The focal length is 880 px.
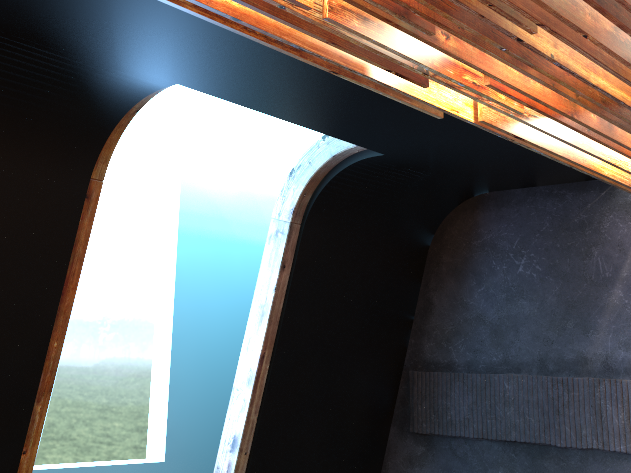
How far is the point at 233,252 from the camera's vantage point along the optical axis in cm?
707

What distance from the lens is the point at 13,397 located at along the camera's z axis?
444 cm

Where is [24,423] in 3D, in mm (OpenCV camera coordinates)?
(-1485, 950, 4521)

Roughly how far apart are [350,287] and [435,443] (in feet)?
4.57

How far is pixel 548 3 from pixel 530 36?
1.31 ft

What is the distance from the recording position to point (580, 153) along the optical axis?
518cm

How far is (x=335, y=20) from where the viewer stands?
3.06 meters

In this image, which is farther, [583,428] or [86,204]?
[583,428]

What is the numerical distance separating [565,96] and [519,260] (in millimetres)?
2834

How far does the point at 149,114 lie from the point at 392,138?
2173 mm

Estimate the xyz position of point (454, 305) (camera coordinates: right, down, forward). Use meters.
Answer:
(1.04, 0.51, 6.88)

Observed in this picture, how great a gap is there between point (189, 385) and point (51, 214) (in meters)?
2.56

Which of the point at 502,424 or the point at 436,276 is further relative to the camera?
the point at 436,276

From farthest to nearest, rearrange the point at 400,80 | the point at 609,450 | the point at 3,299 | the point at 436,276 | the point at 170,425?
the point at 436,276
the point at 170,425
the point at 609,450
the point at 3,299
the point at 400,80

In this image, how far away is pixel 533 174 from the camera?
612 cm

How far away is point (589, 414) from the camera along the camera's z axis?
6141 mm

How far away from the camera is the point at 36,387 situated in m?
4.53

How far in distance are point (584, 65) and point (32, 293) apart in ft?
9.26

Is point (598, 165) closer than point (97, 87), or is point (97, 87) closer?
point (97, 87)

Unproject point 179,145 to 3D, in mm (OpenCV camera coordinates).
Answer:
(-1046, -696, 6680)

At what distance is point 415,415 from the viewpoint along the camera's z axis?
6.95m

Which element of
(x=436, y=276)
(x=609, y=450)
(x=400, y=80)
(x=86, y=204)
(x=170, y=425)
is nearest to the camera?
(x=400, y=80)

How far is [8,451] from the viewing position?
4485mm
